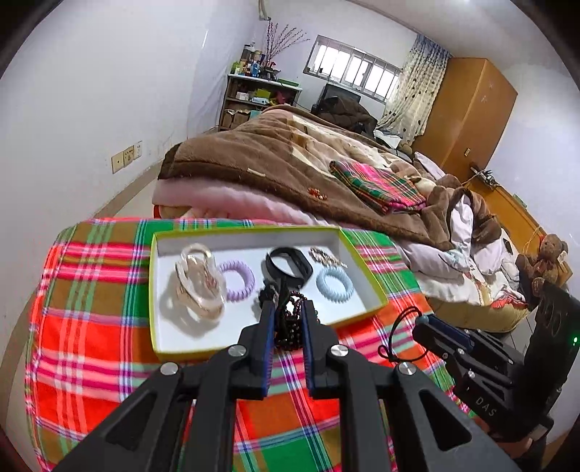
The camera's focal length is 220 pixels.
At which pixel can you see a brown blanket, and how far away, in cm? If it isn't there, say 'missing'.
=> 271,152, 56.4 cm
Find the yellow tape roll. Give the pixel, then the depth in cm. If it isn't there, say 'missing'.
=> missing
